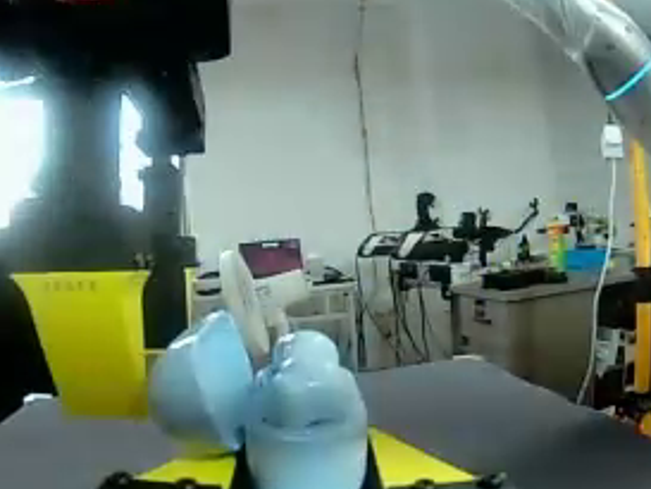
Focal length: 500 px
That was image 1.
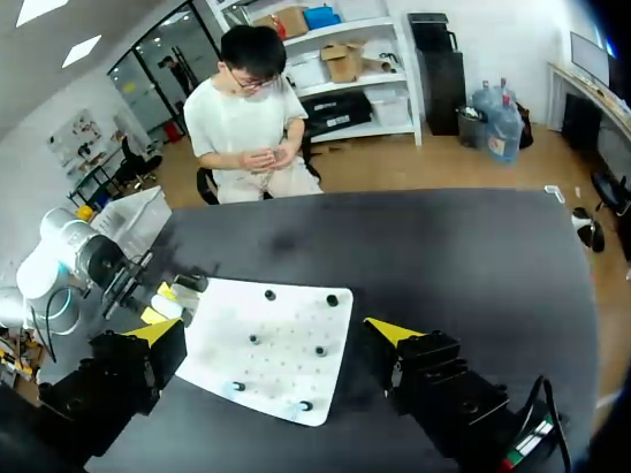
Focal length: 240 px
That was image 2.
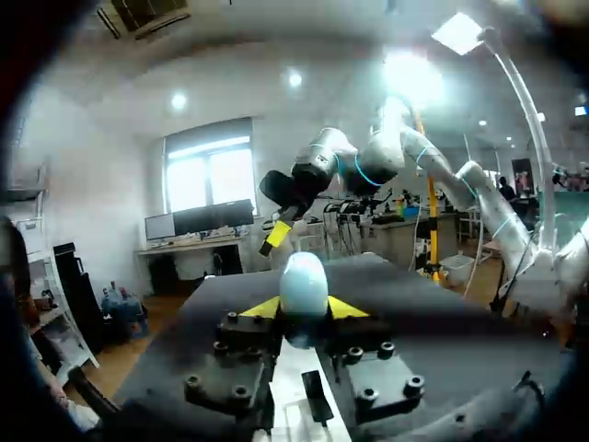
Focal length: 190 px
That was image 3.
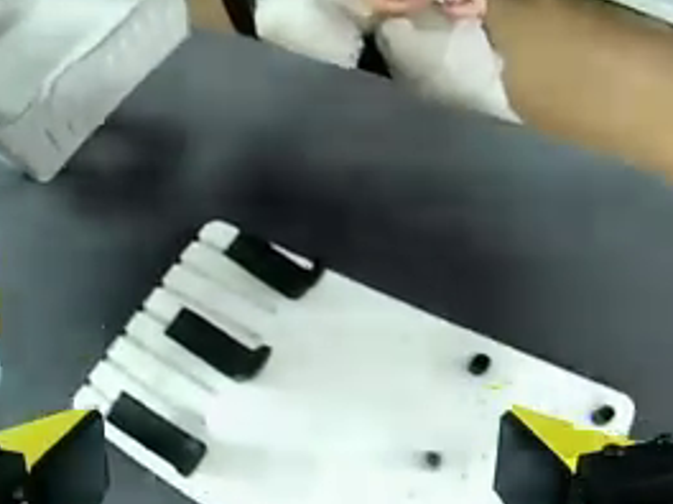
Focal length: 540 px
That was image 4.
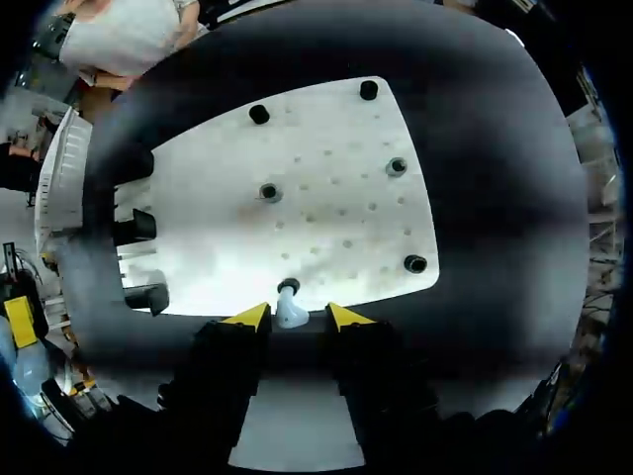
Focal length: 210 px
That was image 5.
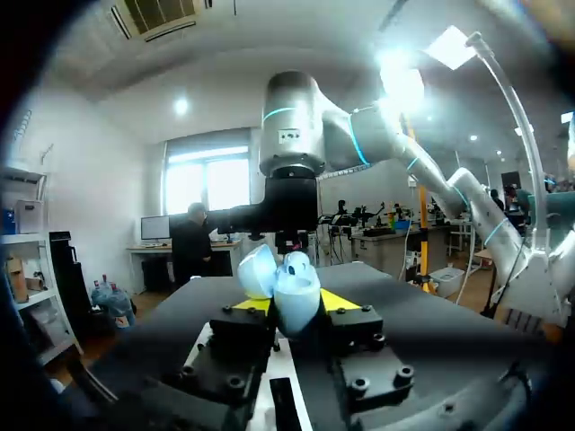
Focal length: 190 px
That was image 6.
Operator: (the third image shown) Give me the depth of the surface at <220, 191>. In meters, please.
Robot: 2.77m.
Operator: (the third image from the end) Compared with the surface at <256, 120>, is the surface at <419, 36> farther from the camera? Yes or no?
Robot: Yes.
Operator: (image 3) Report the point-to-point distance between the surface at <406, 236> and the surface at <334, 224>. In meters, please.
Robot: 1.07m.
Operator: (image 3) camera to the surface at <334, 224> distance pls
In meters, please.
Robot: 2.47m.
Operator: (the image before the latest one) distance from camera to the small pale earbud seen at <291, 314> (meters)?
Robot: 0.10m.
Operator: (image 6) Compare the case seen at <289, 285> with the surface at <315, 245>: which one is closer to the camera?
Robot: The case seen at <289, 285>.
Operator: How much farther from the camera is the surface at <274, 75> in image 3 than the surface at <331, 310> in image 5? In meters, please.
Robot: 1.71m.
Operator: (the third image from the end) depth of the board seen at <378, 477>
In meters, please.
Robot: 0.27m.
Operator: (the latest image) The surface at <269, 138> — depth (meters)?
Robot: 0.23m.
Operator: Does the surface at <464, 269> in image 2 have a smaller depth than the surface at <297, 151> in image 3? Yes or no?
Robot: Yes.
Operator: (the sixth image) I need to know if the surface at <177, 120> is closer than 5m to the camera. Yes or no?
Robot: Yes.
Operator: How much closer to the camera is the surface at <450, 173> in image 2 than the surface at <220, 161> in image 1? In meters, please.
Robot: 1.40m.
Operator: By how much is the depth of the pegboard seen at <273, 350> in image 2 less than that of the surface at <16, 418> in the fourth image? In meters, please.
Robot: 0.05m.
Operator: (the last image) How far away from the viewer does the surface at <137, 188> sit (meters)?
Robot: 2.20m.
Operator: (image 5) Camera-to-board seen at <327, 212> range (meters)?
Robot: 0.13m.
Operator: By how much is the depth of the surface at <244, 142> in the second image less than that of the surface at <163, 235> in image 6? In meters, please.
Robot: 1.32m.
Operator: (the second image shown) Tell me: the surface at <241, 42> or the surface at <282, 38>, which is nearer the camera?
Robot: The surface at <241, 42>.
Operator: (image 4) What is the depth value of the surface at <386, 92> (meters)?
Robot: 0.43m.
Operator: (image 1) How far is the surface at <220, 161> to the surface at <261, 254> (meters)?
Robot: 0.75m.
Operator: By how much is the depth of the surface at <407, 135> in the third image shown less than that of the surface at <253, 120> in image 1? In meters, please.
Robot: 2.28m.
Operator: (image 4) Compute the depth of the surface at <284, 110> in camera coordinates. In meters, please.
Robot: 0.42m.
